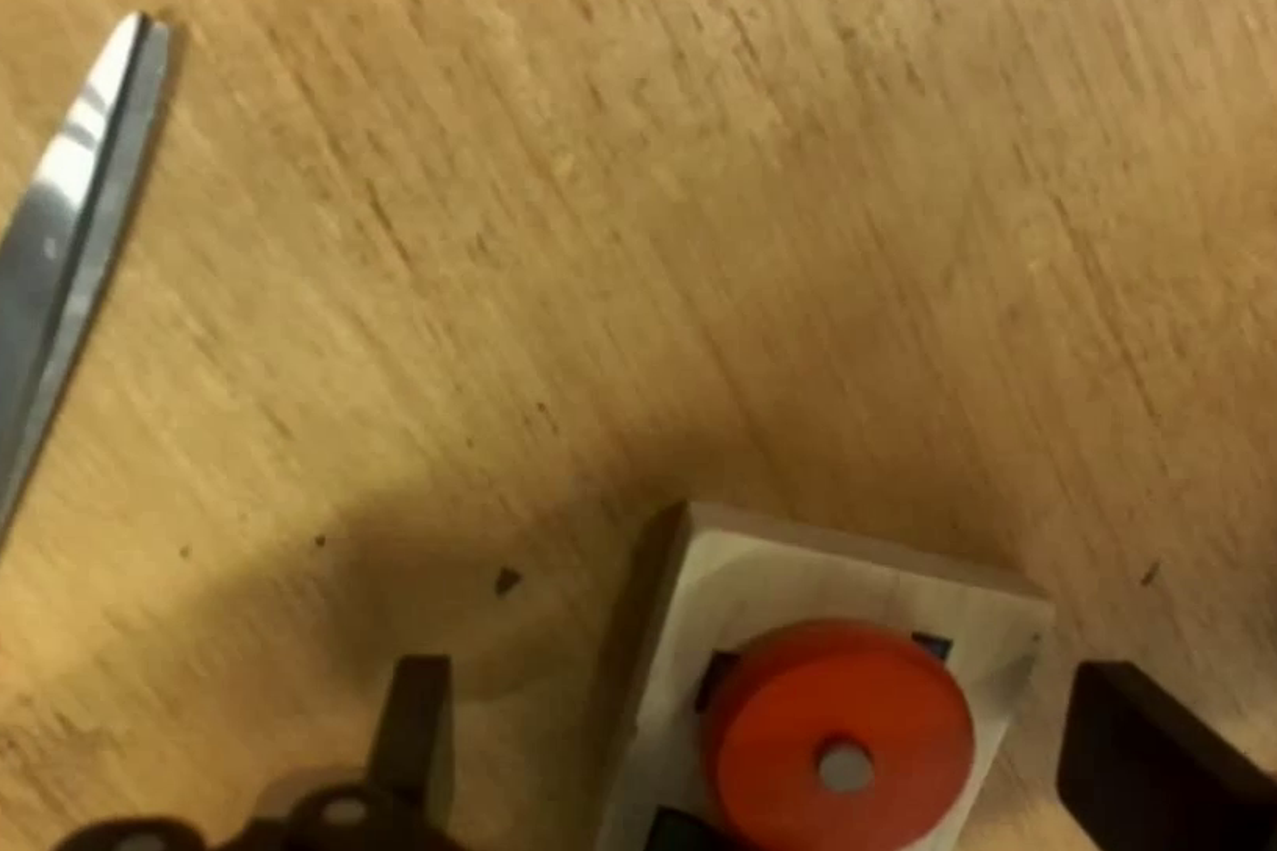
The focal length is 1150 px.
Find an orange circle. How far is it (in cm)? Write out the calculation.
Position in the image: (831, 684)
Edges: (709, 748), (973, 739)
Size in pixels = sqrt((973 - 709)^2 + (748 - 739)^2) = 264 px
True size ≈ 3.6 cm
Distance = focal length * true size / size in pixels = 1150 * 3.6 / 264 = 15.7 cm
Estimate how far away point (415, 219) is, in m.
0.151
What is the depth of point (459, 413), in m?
0.161
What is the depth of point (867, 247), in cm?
15.2
